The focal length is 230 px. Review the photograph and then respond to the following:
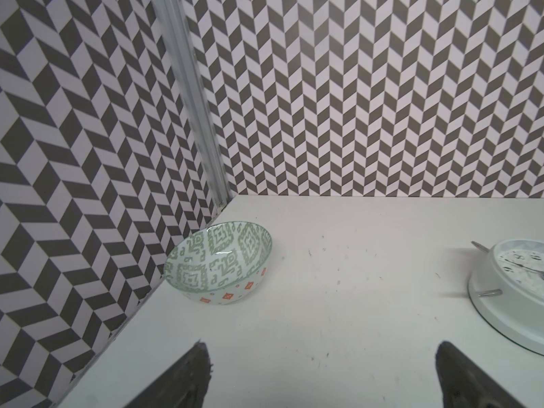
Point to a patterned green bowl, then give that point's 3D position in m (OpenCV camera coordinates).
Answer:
[217,262], at (-0.075, 0.080, 0.339)

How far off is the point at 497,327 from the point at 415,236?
149 millimetres

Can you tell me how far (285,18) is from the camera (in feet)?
1.266

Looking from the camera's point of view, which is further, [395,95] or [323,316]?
[395,95]

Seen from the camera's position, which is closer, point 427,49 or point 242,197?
point 427,49

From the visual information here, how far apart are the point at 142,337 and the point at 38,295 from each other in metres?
0.103

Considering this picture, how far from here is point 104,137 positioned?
317mm

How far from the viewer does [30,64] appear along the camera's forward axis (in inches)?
9.93

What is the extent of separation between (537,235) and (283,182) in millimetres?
444

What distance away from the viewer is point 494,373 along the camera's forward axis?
0.171m

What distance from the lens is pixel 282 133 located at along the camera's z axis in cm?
47.1

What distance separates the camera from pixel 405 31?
35.9 cm

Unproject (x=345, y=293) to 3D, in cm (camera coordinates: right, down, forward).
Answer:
(9.0, 10.2, 26.3)

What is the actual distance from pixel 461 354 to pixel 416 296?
20.6 cm

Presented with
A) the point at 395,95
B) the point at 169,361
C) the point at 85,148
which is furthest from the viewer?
the point at 395,95

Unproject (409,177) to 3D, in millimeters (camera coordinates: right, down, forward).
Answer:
(293, -53, 453)

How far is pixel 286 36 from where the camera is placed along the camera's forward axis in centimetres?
39.7

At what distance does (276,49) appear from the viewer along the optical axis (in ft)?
1.338
